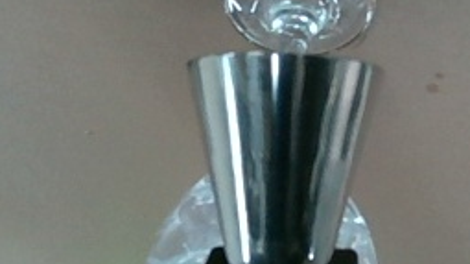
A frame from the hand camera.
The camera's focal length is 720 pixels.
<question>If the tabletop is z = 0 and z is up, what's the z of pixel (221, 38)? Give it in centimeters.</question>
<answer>0.0</answer>
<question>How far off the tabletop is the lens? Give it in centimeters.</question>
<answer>24.5</answer>
